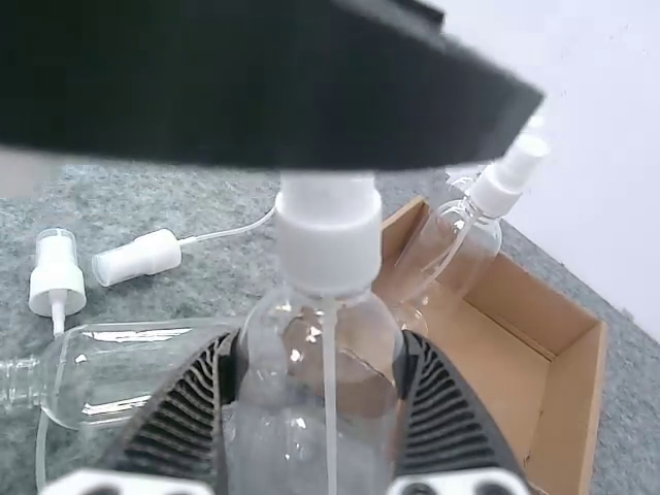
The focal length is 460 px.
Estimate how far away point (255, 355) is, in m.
0.114
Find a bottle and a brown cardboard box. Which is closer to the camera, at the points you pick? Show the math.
Bottle: pixel (99, 370), depth: about 21.0 cm
Brown cardboard box: pixel (526, 345), depth: about 34.0 cm
Comparison: 21.0 < 34.0
Answer: bottle
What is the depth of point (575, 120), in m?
0.413
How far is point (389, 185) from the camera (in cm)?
44.2
